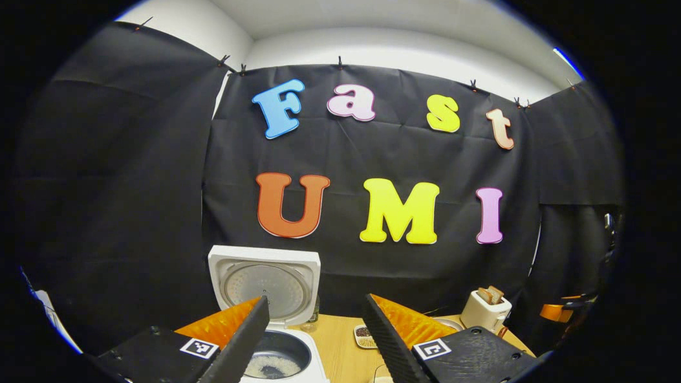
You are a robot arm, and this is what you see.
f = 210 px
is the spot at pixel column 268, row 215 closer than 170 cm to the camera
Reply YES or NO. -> YES.
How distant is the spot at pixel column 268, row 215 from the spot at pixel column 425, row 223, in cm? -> 63.5 cm.
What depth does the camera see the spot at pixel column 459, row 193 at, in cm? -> 76.7 cm.
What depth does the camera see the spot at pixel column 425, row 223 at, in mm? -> 767 mm.
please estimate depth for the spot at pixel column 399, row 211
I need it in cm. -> 78.5 cm.
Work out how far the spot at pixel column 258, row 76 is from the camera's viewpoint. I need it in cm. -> 86.8 cm.
